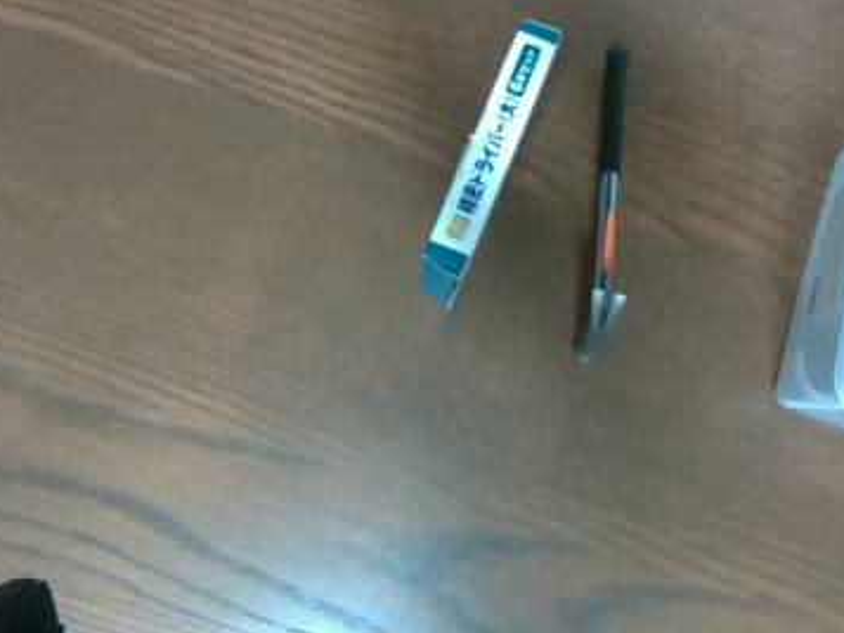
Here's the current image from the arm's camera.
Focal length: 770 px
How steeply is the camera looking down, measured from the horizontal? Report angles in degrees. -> 79°
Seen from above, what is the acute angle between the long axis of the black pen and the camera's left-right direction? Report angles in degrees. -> 81°
